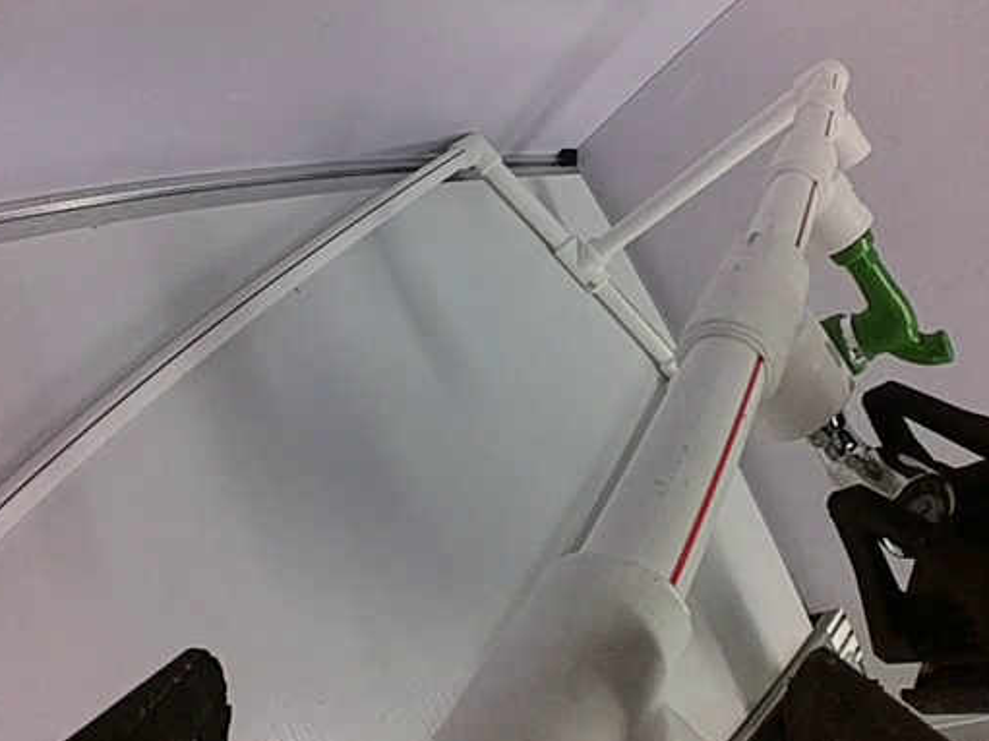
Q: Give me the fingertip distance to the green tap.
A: 297 mm
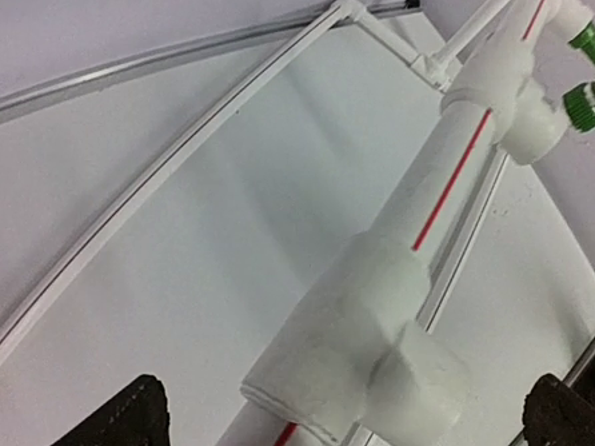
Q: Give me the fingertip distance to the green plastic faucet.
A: 327 mm
